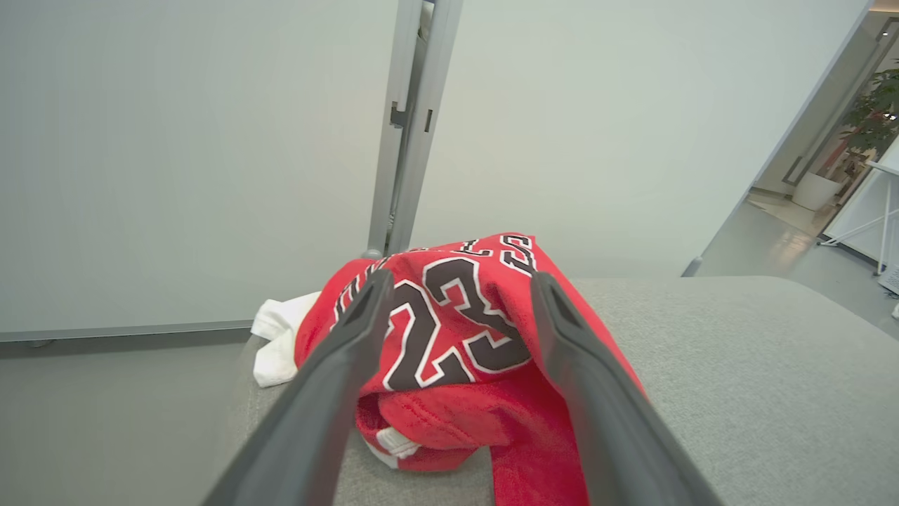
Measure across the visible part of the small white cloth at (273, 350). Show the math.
Actual size ≈ 7.6 cm
Edges: (263, 386), (288, 300)
Apparent size = √((288 - 263)² + (386 - 300)²) = 90 px
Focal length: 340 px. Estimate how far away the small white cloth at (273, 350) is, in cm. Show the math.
Depth = focal length × actual size / apparent size = 340 × 7.6 / 90 = 28.7 cm
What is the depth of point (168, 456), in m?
0.478
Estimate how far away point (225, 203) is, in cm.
51.0
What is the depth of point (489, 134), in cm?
59.6
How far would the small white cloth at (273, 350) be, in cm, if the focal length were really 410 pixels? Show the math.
Depth = focal length × actual size / apparent size = 410 × 7.6 / 90 = 34.6 cm
